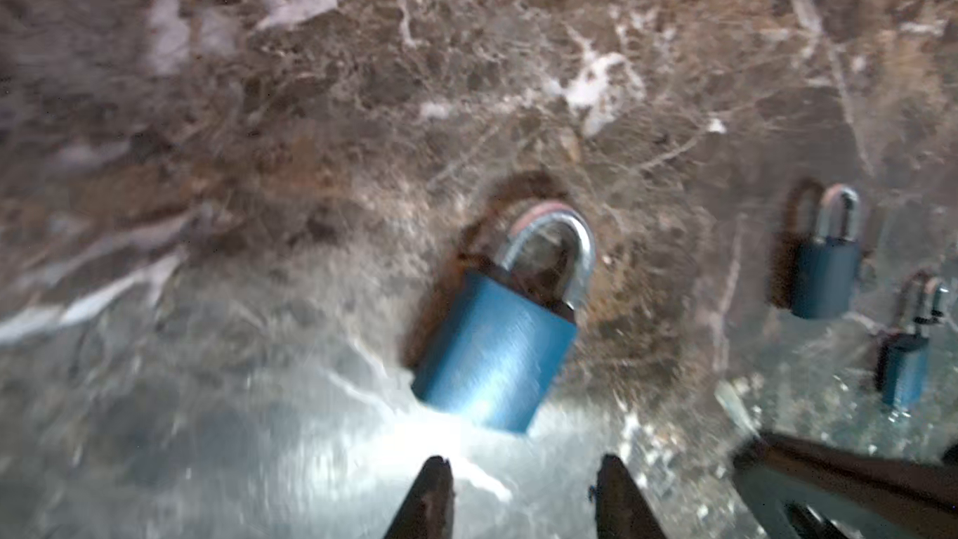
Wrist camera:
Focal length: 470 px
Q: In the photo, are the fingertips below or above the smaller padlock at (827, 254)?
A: Below
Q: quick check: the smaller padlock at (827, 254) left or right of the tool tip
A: Right
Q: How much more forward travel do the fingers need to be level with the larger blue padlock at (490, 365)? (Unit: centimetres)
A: About 4.6 cm
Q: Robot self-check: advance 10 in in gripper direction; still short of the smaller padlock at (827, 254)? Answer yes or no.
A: No
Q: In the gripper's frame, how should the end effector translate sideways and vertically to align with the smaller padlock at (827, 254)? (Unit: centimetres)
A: 14.6 cm right and 3.0 cm down
